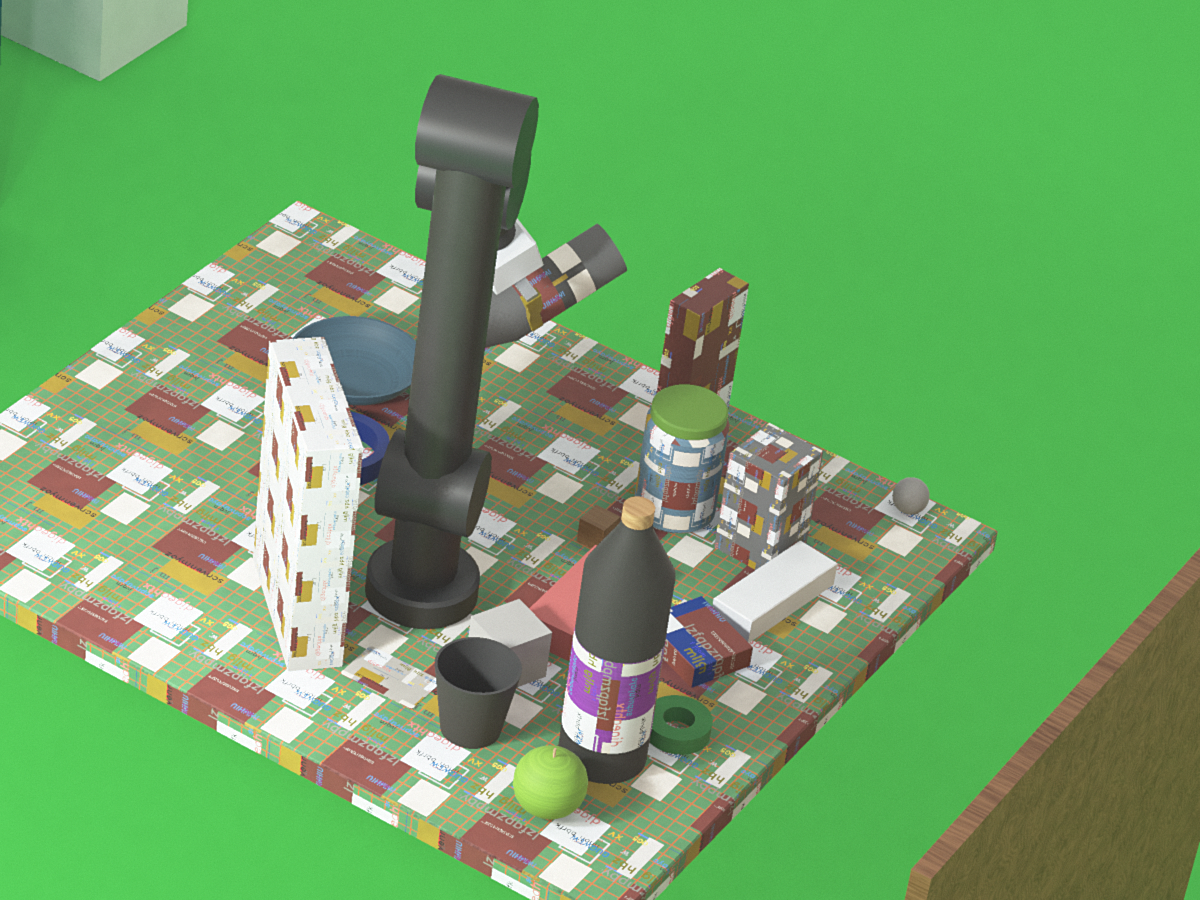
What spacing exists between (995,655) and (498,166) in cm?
190.7

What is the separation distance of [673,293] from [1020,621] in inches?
33.22

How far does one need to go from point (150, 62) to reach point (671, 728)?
270.7 cm

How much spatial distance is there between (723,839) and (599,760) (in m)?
1.247

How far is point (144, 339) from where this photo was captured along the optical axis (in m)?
4.442

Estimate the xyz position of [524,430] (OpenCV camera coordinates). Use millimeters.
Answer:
(-81, -21, 4389)

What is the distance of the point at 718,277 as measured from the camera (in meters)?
4.336

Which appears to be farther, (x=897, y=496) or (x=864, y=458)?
(x=864, y=458)

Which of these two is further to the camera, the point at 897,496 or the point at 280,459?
the point at 897,496

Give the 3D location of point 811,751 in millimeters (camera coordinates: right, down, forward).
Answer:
(276, 394, 5312)

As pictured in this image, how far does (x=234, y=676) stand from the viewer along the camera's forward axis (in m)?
4.020

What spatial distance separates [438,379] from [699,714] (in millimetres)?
423

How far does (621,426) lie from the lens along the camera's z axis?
441.4 cm

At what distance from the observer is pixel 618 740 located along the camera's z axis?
3922 millimetres

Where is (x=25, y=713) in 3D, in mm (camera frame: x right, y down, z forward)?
(-734, 337, 5200)

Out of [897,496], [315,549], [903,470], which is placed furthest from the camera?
[903,470]

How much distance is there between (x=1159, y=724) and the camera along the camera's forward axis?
4027mm

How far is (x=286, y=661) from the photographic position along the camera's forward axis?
403.7 centimetres

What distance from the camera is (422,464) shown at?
13.162ft

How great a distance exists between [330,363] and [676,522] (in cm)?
47.2

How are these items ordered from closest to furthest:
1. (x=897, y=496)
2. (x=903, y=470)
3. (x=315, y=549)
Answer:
(x=315, y=549), (x=897, y=496), (x=903, y=470)

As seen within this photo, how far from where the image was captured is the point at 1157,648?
12.767 ft
